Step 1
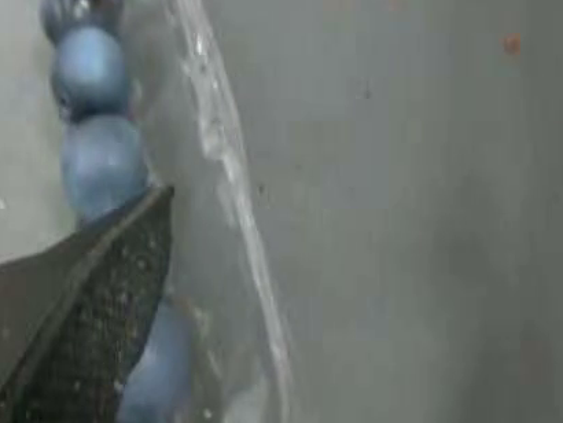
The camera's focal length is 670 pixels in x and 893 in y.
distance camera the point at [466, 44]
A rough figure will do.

0.23 metres

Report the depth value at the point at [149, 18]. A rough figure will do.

0.22 metres

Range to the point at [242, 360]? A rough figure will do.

0.17 metres

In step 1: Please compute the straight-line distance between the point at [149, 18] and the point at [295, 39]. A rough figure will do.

0.05 metres

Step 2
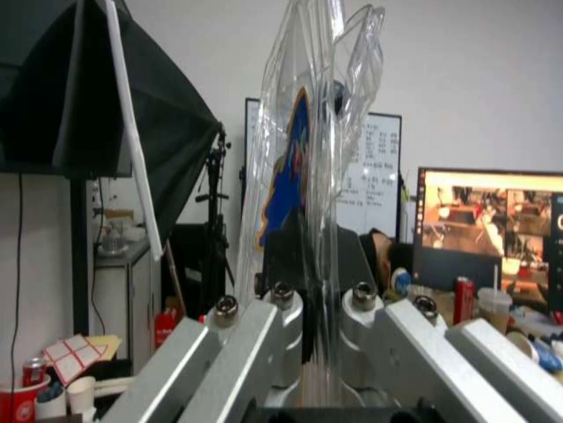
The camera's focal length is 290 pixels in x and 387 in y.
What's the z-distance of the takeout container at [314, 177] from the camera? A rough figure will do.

0.13 metres

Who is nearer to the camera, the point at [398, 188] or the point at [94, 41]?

The point at [94, 41]

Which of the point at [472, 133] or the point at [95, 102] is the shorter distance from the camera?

The point at [95, 102]

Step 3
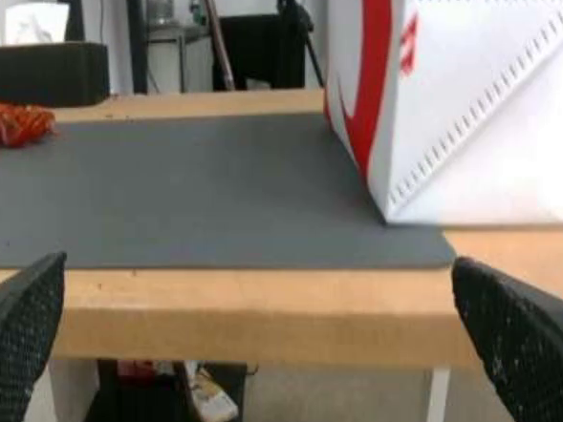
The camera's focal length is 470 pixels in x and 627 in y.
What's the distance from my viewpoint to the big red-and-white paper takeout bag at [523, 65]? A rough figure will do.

0.26 metres

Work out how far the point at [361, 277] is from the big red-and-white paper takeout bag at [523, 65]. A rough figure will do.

0.12 metres

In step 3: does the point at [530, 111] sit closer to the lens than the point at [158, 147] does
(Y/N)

Y

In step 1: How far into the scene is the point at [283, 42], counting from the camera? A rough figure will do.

0.23 metres

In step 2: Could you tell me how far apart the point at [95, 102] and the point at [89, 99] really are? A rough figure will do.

0.03 metres

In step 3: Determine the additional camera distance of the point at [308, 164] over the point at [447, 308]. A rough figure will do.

0.20 metres

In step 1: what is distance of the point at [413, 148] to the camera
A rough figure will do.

0.21 metres

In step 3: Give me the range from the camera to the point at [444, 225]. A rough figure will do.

0.28 metres

